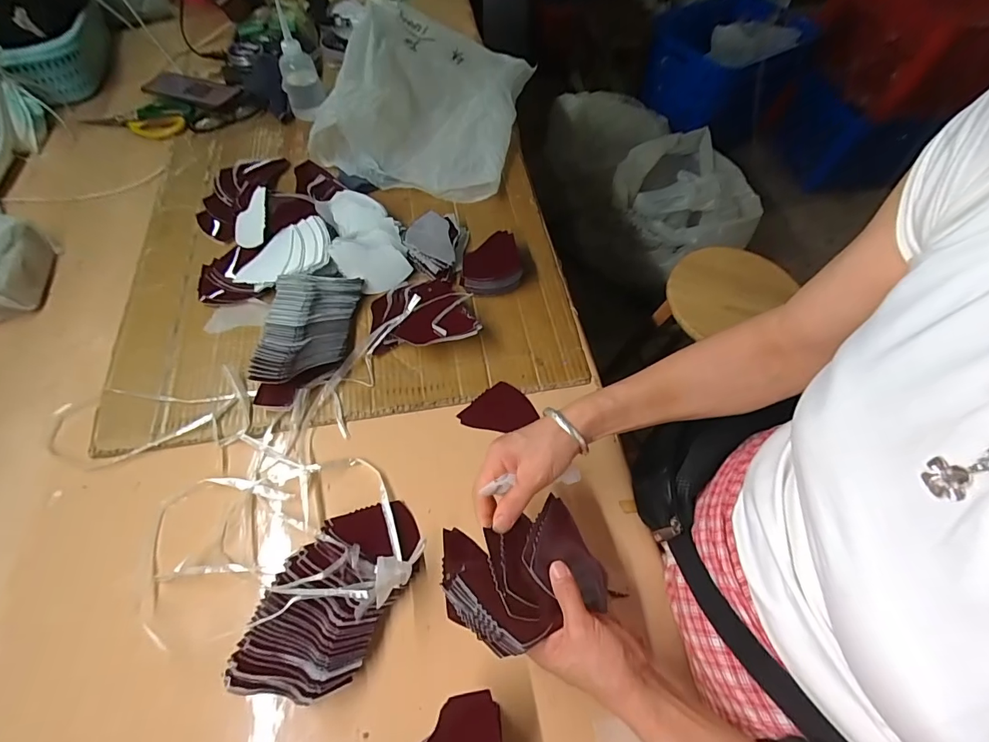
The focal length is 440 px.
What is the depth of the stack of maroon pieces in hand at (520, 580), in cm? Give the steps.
Edge pixels: (449, 618), (604, 568)
Actual size ≈ 14.3 cm
Size in pixels = sqrt((604 - 449)^2 + (618 - 568)^2) = 163 px
Depth = focal length * actual size / size in pixels = 440 * 14.3 / 163 = 38.6 cm
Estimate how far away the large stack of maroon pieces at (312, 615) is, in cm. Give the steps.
Edge pixels: (395, 500), (281, 696)
Actual size ≈ 21.6 cm
Size in pixels = sqrt((395 - 281)^2 + (696 - 500)^2) = 227 px
Depth = focal length * actual size / size in pixels = 440 * 21.6 / 227 = 41.9 cm
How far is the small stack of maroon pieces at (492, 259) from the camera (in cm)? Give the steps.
Edge pixels: (497, 231), (497, 294)
Actual size ≈ 9.2 cm
Size in pixels = 294 - 231 = 63 px
Depth = focal length * actual size / size in pixels = 440 * 9.2 / 63 = 64.3 cm
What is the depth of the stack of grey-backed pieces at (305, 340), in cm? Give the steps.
Edge pixels: (326, 276), (282, 406)
Actual size ≈ 17.4 cm
Size in pixels = sqrt((326 - 282)^2 + (406 - 276)^2) = 137 px
Depth = focal length * actual size / size in pixels = 440 * 17.4 / 137 = 55.9 cm
